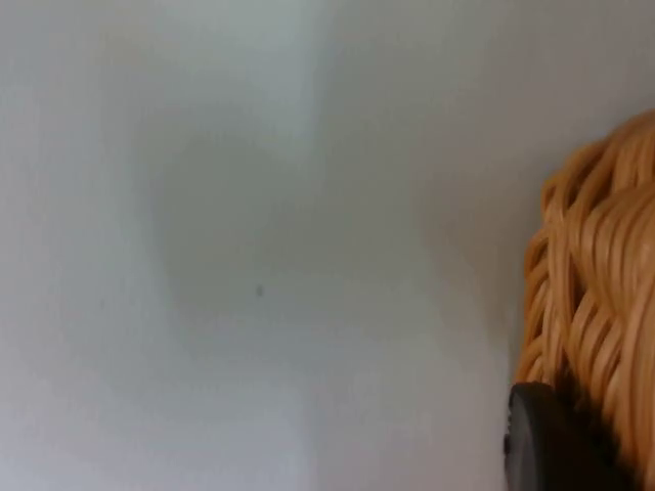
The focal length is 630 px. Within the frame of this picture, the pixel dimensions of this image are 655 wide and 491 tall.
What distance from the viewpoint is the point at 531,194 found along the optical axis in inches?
5.64

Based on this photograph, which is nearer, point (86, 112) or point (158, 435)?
point (86, 112)

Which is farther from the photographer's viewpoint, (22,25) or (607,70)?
(607,70)

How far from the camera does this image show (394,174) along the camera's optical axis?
13.2cm

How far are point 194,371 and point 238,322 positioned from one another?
1.4 cm

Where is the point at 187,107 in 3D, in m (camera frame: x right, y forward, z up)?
(-0.026, 0.115, 0.027)

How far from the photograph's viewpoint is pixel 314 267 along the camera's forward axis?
0.133m

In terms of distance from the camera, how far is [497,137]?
13.7 centimetres

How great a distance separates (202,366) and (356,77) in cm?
6.7

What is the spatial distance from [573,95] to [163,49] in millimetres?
87

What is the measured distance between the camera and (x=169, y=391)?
132mm

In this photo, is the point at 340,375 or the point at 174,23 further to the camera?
the point at 340,375

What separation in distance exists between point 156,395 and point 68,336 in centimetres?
2.2

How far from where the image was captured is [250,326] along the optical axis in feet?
0.435

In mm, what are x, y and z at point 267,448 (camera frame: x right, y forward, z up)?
(-15, 144, -44)

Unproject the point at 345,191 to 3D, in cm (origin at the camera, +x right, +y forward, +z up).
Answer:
(0.3, 13.0, 1.4)

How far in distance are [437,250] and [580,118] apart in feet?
0.143

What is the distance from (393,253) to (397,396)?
1.44 inches

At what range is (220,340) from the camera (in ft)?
0.432

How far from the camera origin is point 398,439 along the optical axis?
154 millimetres

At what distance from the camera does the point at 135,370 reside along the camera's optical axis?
12.8 cm
